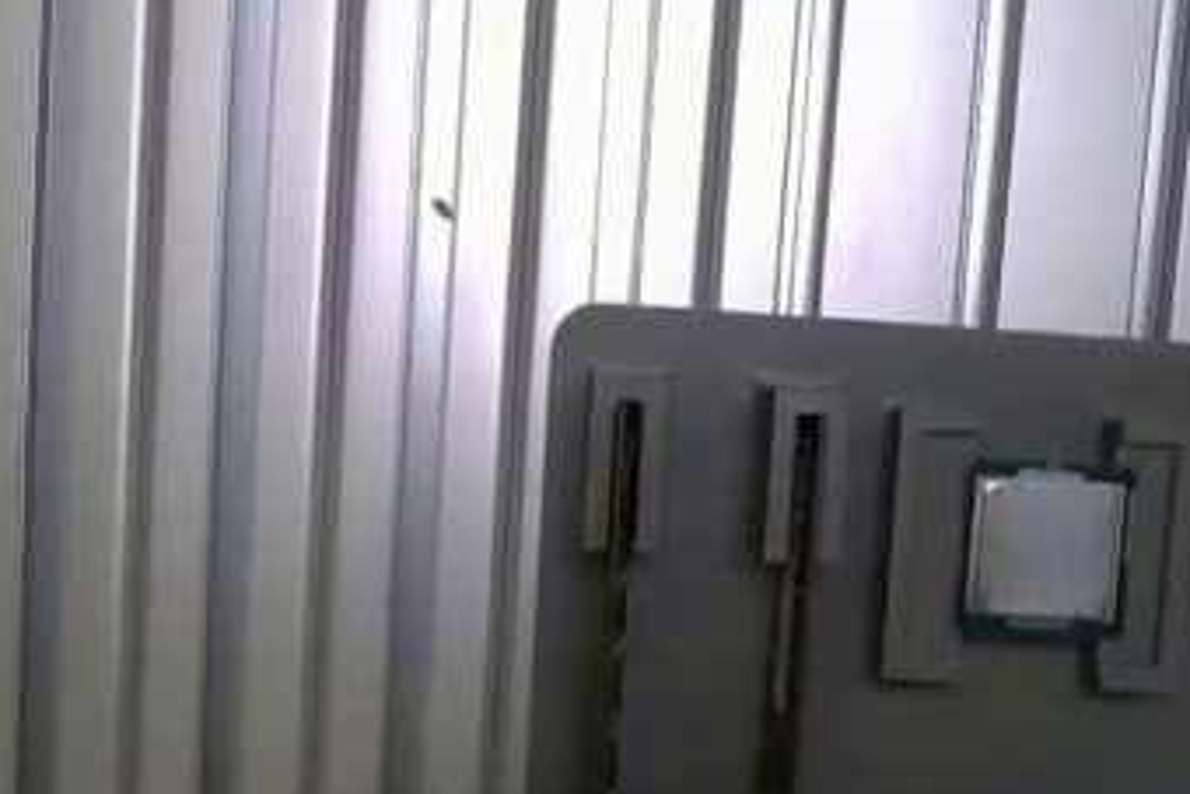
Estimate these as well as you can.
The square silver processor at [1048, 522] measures 3.2 centimeters across.
